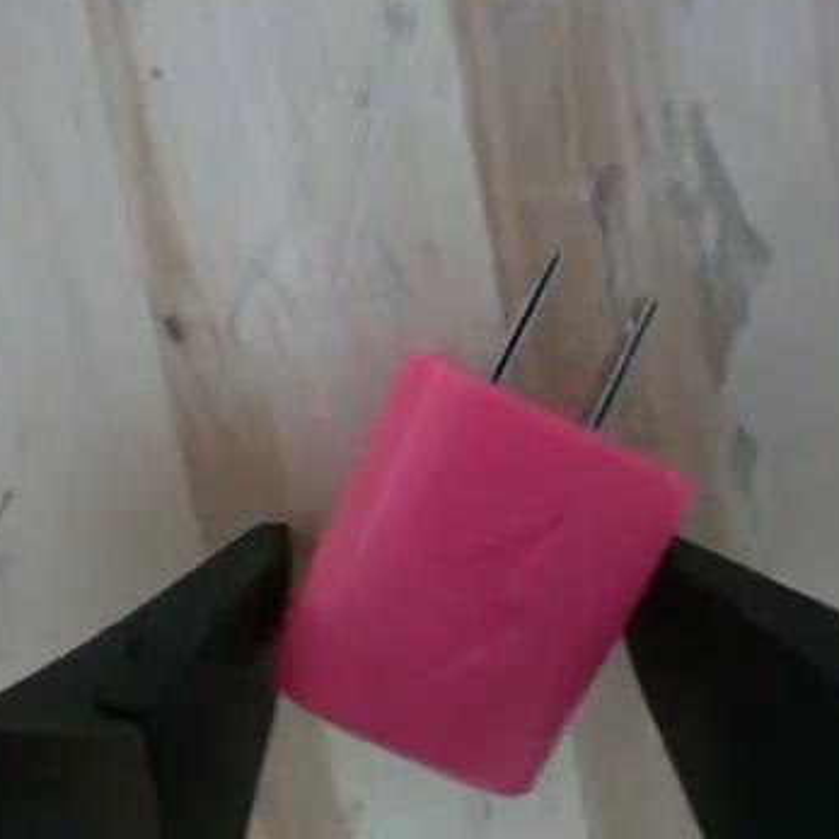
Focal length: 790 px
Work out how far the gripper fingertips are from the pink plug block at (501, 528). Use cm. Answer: About 2.5 centimeters.
